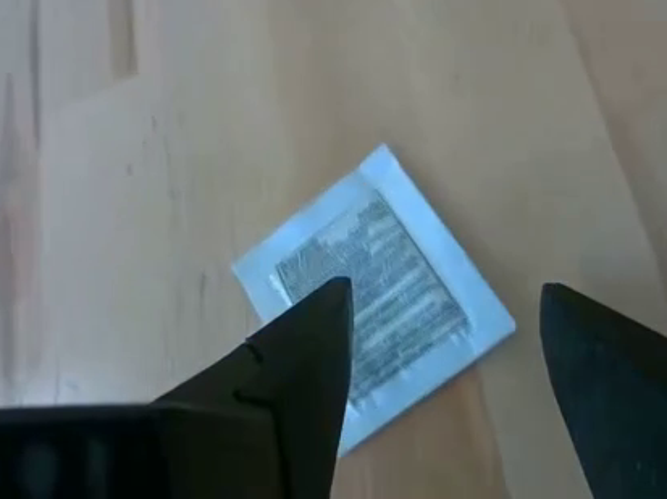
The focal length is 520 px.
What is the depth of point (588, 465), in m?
0.085
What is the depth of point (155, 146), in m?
0.163
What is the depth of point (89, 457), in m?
0.036
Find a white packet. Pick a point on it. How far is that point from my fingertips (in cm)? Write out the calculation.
Where the fingertips would meet: at (452, 304), depth ≈ 11.0 cm
White packet: at (369, 234), depth ≈ 13.3 cm
Ahead = object depth - fingertip depth = 13.3 - 11.0 = 2.3 cm
Right of the fingertips ≈ -1.9 cm
Down from the fingertips ≈ -1.4 cm
Total distance = sqrt(ahead^2 + right^2 + down^2) = sqrt(2.3^2 + (-1.9)^2 + (-1.4)^2) = 3.3 cm
